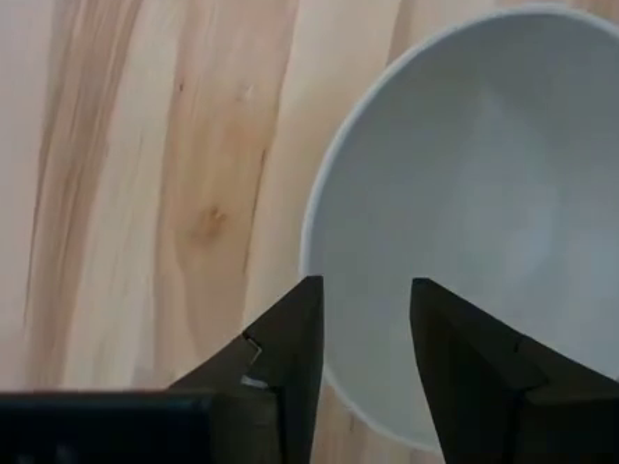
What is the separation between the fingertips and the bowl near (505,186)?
Estimated at 169 millimeters.

